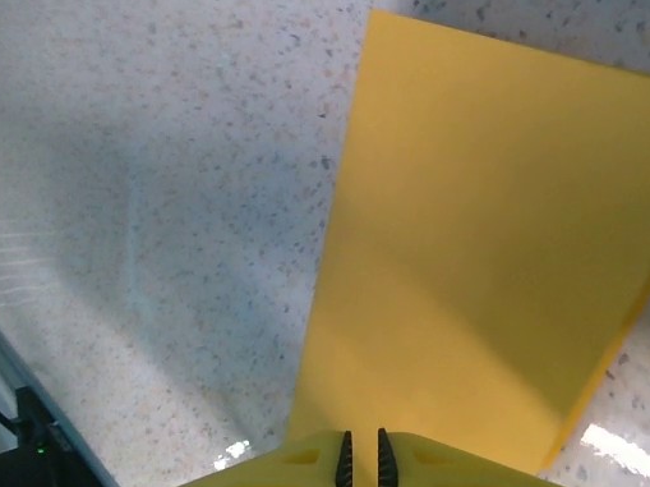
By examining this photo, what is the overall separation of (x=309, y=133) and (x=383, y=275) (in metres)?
0.059

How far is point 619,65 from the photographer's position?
109 millimetres

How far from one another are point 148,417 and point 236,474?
0.864ft

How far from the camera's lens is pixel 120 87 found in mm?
285

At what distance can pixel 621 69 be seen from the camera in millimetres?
105

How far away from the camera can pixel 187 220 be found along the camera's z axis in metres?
0.249

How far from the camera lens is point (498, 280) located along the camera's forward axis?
0.131 meters

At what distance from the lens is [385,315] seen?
16.2cm

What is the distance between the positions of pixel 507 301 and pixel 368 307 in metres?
0.051

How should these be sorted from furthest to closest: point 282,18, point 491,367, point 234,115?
1. point 234,115
2. point 282,18
3. point 491,367

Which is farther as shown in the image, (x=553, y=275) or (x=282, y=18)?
(x=282, y=18)

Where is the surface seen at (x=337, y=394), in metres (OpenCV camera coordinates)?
(0.005, 0.056, 0.183)

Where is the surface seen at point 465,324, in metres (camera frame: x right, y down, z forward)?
(0.040, 0.023, 0.139)

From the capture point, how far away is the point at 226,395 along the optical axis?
0.239 meters

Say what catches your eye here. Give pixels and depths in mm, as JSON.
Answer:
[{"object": "sheet", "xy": [497, 251], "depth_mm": 130}, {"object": "dark fixture", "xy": [0, 469], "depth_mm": 390}]

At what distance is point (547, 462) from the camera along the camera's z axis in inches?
4.92

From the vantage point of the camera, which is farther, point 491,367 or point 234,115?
point 234,115

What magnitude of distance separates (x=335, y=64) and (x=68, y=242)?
28.1cm
